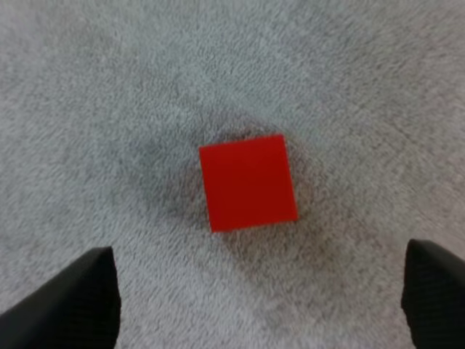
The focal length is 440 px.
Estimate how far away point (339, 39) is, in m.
0.245
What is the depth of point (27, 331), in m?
0.071
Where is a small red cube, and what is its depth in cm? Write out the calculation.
Position in the image: (248, 182)
Endpoints: (205, 190), (290, 176)
Size in the image = √((290 - 205)² + (190 - 176)²) = 86 px
Real size ≈ 3.9 cm
Distance from the camera = focal length × real size / size in the image = 440 × 3.9 / 86 = 20.0 cm
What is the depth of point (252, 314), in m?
0.230
